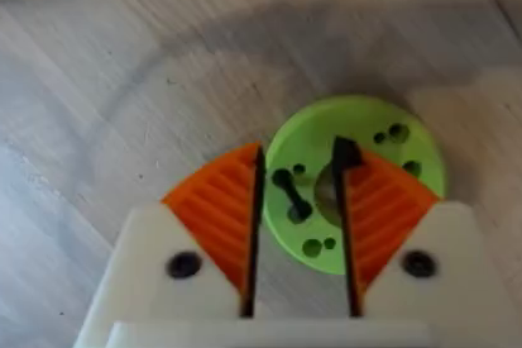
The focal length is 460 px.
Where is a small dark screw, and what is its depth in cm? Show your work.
Pixel: (288, 187)
Edge pixels: (278, 169), (304, 219)
Apparent size = sqrt((304 - 278)^2 + (219 - 169)^2) = 56 px
Physical size: about 2.8 cm
Distance = focal length * physical size / apparent size = 460 * 2.8 / 56 = 23.0 cm
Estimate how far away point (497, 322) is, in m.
0.121
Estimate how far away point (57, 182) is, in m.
0.239
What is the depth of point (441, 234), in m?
0.153
